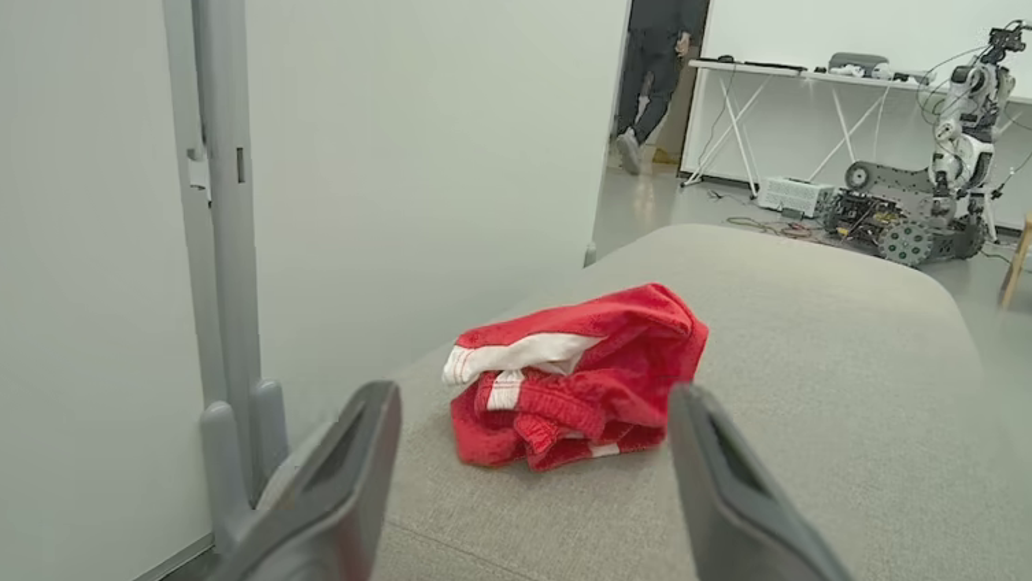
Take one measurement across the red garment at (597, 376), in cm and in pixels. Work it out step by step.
Real size: about 17.0 cm
Opposite edges: (452, 405), (701, 356)
Size in the image = sqrt((701 - 452)^2 + (405 - 356)^2) = 254 px
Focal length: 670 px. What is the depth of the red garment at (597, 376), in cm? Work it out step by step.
Depth = focal length * real size / size in the image = 670 * 17.0 / 254 = 44.8 cm
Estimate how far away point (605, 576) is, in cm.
38.4
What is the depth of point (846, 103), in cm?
351.8
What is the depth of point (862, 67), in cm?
336.8
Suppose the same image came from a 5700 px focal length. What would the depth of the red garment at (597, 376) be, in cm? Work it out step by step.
Depth = focal length * real size / size in the image = 5700 * 17.0 / 254 = 381.5 cm
